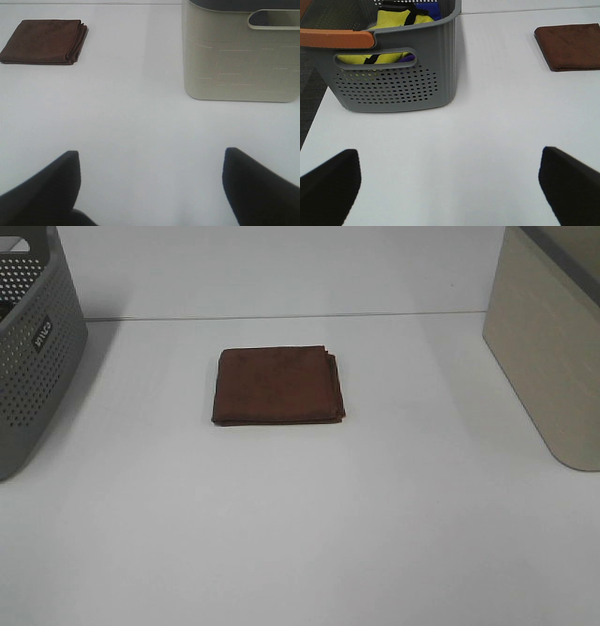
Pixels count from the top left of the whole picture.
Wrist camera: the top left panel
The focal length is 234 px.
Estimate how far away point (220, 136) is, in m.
0.412
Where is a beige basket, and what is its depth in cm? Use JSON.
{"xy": [239, 61], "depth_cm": 37.0}
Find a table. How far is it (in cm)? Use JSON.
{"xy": [141, 122], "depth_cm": 43.2}
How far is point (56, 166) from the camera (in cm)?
9.8
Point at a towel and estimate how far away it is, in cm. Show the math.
Location: (44, 41)
Edges: (8, 41), (83, 43)
Span in pixels = √((83 − 8)² + (43 − 41)²) = 75 px
Actual span ≈ 17.3 cm
Depth = focal length × actual span / span in pixels = 234 × 17.3 / 75 = 54.0 cm
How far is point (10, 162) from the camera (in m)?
0.388
